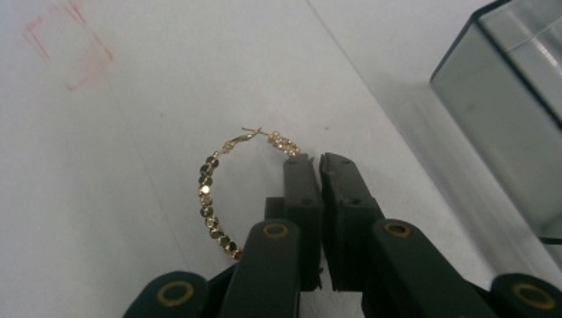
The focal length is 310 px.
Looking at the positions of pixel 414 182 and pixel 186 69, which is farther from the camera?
pixel 186 69

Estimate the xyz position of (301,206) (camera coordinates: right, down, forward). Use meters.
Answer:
(0.005, 0.012, 0.077)

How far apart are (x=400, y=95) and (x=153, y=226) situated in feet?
0.35

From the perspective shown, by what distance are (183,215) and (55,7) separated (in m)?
0.12

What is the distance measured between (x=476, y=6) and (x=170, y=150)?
0.14 meters

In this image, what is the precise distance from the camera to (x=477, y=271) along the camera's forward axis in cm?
10.1

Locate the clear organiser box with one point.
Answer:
[531, 125]

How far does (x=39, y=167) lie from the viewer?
0.428 feet

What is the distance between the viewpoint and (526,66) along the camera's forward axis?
11.4 centimetres

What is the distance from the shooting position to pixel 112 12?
145mm

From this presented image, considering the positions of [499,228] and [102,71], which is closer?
[499,228]

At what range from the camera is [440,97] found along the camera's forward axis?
0.11 m

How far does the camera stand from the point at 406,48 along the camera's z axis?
124mm

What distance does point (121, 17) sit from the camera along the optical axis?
14.4 centimetres

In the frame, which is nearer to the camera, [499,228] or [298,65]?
[499,228]

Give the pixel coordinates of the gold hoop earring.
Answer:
(219, 199)

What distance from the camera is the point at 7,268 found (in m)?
0.12

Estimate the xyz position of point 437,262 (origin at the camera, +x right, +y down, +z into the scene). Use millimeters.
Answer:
(30, 20, 58)

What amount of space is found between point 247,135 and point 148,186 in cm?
4.3
